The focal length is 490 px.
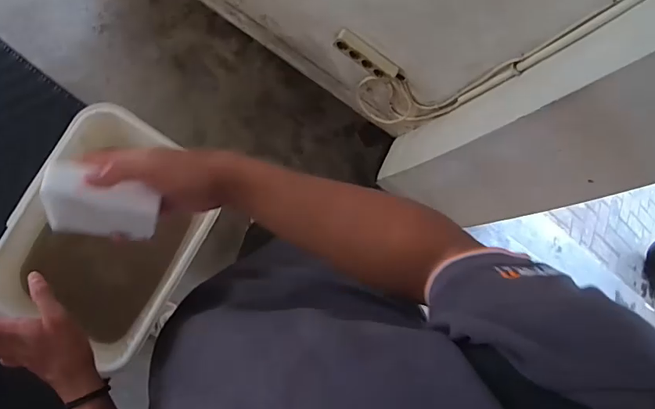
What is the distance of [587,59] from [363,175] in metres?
0.932

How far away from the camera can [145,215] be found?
15.31 inches

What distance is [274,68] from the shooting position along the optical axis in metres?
1.644

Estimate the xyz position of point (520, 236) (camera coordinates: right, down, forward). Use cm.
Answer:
(87.8, 17.4, 209.6)

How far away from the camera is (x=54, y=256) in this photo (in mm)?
612

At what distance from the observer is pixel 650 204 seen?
9.817ft

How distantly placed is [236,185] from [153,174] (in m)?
0.071

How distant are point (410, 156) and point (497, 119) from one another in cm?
45.7

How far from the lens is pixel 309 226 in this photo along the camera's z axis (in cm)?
42.4

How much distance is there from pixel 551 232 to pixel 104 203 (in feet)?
7.502

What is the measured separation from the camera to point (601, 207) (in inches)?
105.29

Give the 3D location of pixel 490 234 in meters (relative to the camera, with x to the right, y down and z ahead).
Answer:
(0.653, 0.137, 1.880)

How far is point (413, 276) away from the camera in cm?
42.0

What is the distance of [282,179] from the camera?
406 millimetres

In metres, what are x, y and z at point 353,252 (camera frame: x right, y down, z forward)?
(0.023, 0.043, 0.426)

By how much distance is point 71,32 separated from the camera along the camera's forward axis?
1.361 meters
